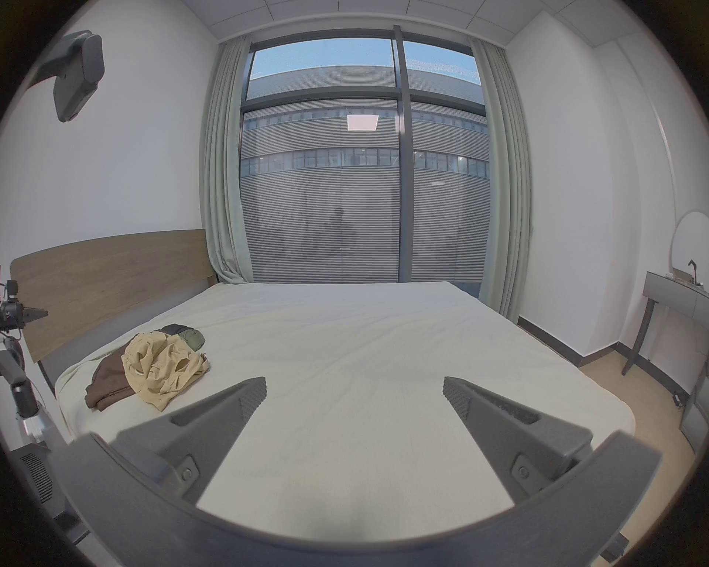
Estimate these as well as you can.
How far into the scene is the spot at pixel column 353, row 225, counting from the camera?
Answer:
I'd say 152.1 cm.
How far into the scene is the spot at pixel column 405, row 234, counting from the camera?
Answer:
I'd say 142.3 cm.
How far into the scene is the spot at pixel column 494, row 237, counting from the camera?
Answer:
I'd say 127.8 cm.
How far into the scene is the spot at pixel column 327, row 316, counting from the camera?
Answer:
I'd say 88.4 cm.
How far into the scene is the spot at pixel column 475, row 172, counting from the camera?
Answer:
I'd say 130.7 cm.
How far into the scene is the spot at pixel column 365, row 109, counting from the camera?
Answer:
I'd say 126.5 cm.
